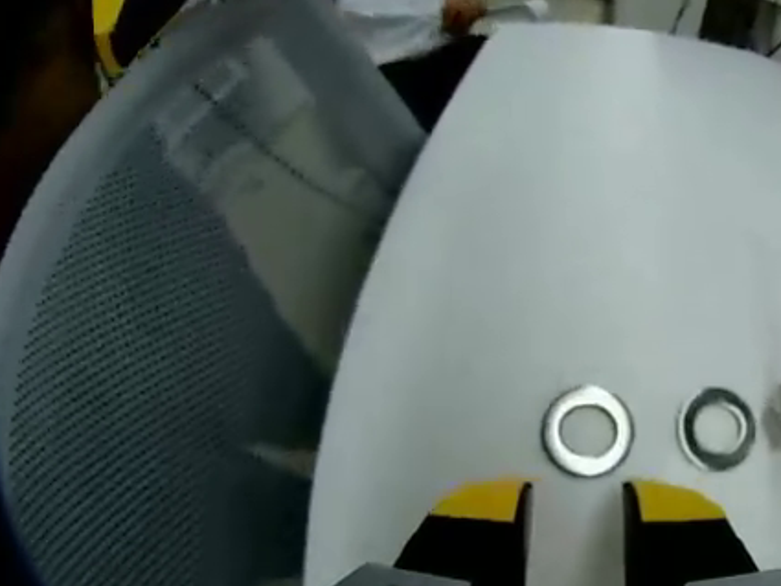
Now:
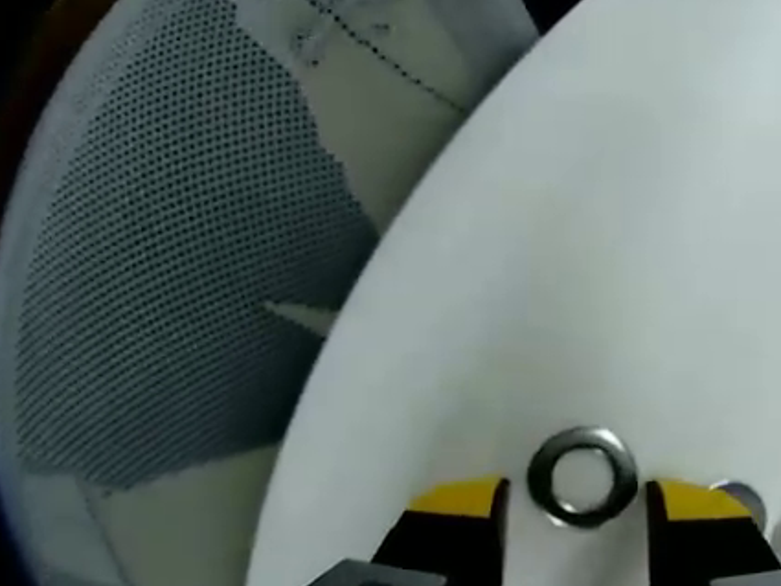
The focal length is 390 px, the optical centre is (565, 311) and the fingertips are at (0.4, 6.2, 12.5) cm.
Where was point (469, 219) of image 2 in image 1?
[422, 278]
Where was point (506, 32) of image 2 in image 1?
[399, 135]
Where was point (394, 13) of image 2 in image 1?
[305, 132]
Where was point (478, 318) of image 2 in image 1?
[456, 345]
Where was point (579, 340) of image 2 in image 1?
[540, 332]
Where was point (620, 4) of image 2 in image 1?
[482, 91]
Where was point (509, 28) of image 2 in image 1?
[401, 131]
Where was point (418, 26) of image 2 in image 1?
[327, 142]
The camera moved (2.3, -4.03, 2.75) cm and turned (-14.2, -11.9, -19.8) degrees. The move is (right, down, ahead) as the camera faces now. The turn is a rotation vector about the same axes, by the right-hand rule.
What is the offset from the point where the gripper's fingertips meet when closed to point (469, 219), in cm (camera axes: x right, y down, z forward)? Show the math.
In image 1: (422, 278)
Lens distortion: small
Corrected for the turn = (422, 278) rotated by (14.2, 11.9, 19.8) degrees = (538, 148)
Shift in y = 148 − 219 = -71 px
Pixels from centre = 148 − 311 = -163 px
Depth = (focal length × move down − pixels from centre × move ahead) ÷ shift = (390 × (-4.03) − (-163) × 2.75) ÷ (-71) = (-1571.7 − (-448.25)) ÷ (-71) = -1123.45 ÷ (-71) = 15.8 cm
Right of the camera ≈ -4.1 cm
Down from the camera ≈ -3.9 cm
Offset = (right, down, depth) − fingertips = (-4.1, -3.9, 15.8) − (0.4, 6.2, 12.5) = (-4.5, -10.1, 3.3) cm
Is that point where the fingertips would close? no
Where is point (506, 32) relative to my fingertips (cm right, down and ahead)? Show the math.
In image 1: (399, 135)
Lens distortion: too large to triangulate
Depth ≈ 17.2 cm
Right of the camera ≈ -3.3 cm
Down from the camera ≈ -15.3 cm
Offset = (right, down, depth) − fingertips = (-3.3, -15.3, 17.2) − (0.4, 6.2, 12.5) = (-3.7, -21.5, 4.7) cm
Is that point where the fingertips would close? no
